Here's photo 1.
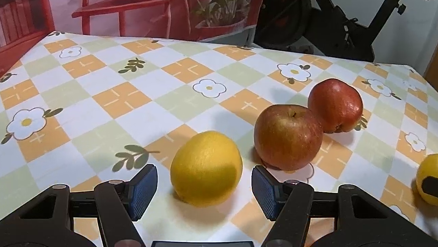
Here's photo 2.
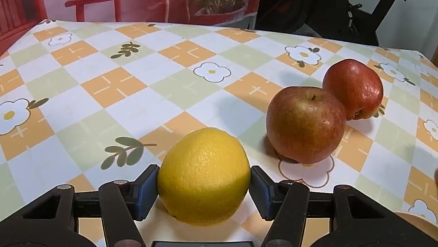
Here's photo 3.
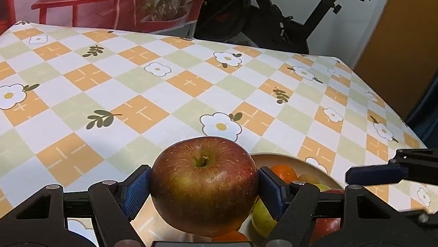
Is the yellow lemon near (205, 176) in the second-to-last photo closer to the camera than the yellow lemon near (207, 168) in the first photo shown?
Yes
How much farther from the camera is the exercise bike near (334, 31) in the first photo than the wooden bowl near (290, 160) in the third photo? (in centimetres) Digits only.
84.9
